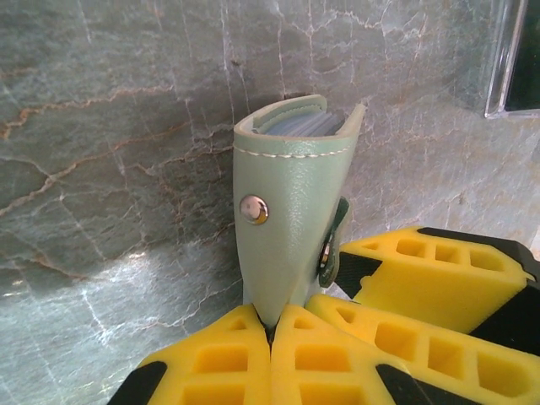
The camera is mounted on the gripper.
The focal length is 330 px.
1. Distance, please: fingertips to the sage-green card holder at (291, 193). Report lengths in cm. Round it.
4
